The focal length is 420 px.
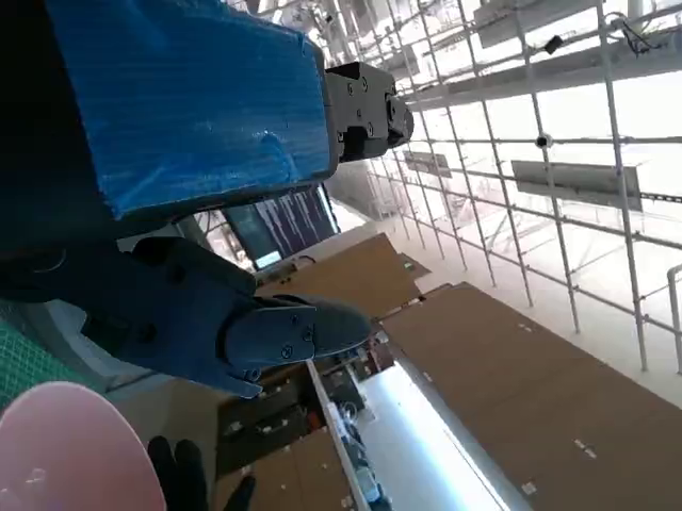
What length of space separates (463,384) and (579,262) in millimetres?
1550

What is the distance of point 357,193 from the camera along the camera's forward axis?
19.011 ft

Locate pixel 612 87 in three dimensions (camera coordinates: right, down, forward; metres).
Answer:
(1.530, -0.958, 2.322)

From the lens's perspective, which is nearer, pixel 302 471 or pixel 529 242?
pixel 302 471

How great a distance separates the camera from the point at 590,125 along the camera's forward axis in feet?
8.553

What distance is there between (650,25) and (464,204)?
2.576 m

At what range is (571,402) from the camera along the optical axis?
83.07 inches

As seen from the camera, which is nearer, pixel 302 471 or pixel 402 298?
pixel 302 471

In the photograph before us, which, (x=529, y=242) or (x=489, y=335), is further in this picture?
(x=529, y=242)

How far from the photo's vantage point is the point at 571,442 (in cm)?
192.2

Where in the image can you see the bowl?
(65,448)

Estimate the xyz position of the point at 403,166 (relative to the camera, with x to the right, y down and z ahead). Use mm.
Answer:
(815, -1174, 5356)

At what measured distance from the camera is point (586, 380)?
2.202 metres

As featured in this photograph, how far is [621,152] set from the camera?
249.8cm

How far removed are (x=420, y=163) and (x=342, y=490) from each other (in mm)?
3714

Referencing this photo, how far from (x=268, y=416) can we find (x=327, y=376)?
1.820 feet

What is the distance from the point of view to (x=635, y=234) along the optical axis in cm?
265.3

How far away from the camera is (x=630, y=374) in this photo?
8.275 ft
